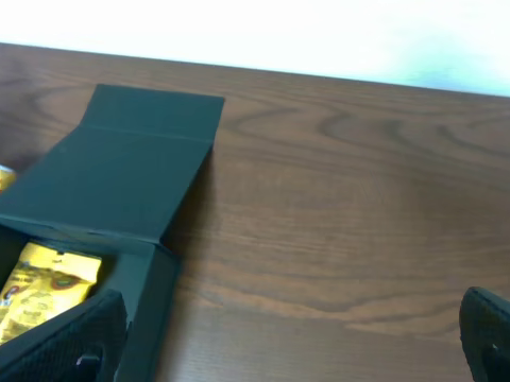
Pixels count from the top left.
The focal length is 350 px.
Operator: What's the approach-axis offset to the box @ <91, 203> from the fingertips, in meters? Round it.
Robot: 0.27m ahead.
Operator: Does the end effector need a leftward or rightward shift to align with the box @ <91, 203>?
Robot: From what I can see, left.
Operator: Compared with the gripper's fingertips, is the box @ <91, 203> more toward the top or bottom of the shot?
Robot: The box @ <91, 203> is closer to the top edge than the gripper's fingertips.
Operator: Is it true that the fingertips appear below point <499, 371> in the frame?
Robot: No.
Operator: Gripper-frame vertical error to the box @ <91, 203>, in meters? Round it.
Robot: Move the gripper 0.10m down.
